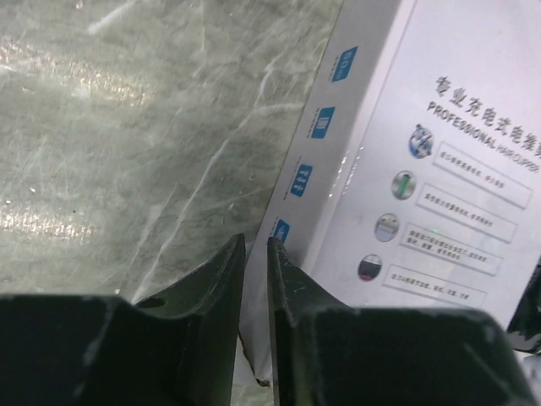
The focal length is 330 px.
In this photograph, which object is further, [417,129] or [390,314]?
[417,129]

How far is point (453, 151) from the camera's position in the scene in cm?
15.2

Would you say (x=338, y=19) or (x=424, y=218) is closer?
(x=424, y=218)

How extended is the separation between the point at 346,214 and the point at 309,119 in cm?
6.1

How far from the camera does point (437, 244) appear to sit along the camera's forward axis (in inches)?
6.35

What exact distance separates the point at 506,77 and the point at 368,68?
0.072 meters

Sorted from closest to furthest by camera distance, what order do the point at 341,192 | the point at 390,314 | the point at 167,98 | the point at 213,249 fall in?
the point at 390,314 < the point at 341,192 < the point at 167,98 < the point at 213,249

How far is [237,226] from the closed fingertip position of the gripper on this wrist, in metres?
0.042

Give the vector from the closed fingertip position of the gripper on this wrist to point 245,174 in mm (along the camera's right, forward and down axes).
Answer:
(-7, 35, -35)

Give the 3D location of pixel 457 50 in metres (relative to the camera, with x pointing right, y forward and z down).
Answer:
(0.081, 0.141, -0.067)

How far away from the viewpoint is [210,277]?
0.313 feet

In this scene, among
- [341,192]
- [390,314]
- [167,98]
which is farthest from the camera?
[167,98]

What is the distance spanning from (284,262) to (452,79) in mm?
111

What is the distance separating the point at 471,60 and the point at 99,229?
0.191 m

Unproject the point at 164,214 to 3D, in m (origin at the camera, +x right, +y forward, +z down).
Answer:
(-0.055, 0.174, 0.005)

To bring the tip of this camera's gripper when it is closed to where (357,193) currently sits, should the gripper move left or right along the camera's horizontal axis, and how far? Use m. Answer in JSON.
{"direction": "right", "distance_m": 0.043}

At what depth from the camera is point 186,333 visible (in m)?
0.050

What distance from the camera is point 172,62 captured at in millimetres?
160

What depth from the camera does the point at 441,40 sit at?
138mm

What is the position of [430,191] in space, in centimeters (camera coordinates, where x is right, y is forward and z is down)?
(7.5, 15.3, -0.6)

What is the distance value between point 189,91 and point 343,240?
0.343 feet

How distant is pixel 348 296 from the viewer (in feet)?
0.492

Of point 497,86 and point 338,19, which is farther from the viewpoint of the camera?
point 338,19

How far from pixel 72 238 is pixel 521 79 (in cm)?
23.1

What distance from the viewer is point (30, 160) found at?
14.9 cm

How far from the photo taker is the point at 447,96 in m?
0.144

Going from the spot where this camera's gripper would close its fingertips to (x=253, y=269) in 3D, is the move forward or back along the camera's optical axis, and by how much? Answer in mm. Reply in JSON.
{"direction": "forward", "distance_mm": 36}
